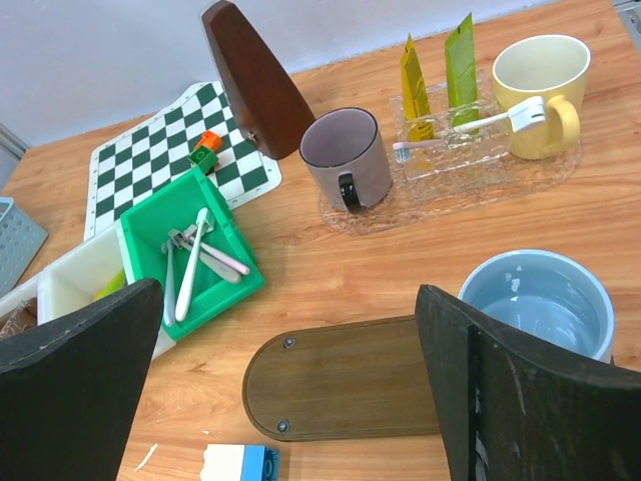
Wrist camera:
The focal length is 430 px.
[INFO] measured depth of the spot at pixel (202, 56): 74 cm
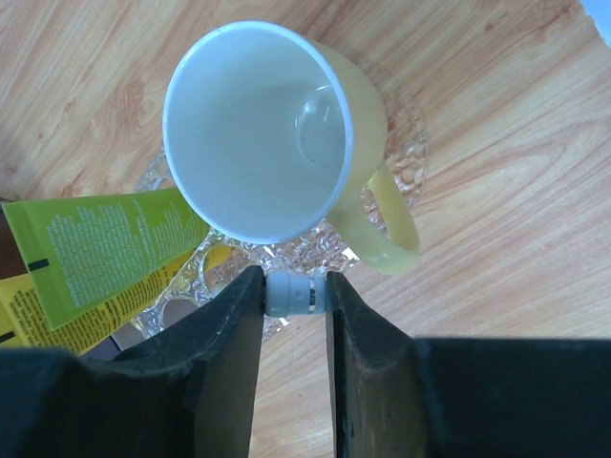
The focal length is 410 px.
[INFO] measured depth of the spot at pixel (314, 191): 22 cm
